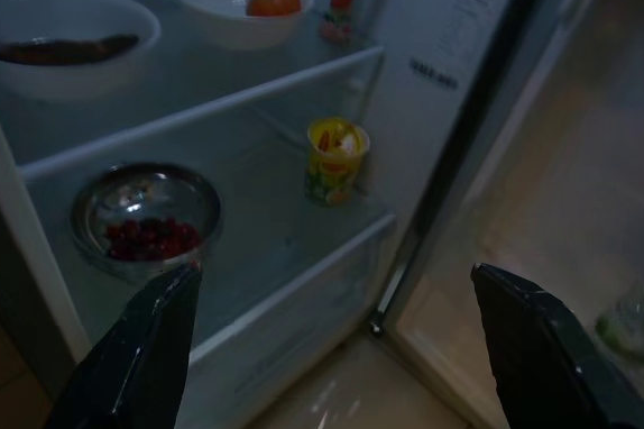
<question>how long is the thing, the yellow cup</question>
<answer>113 mm</answer>
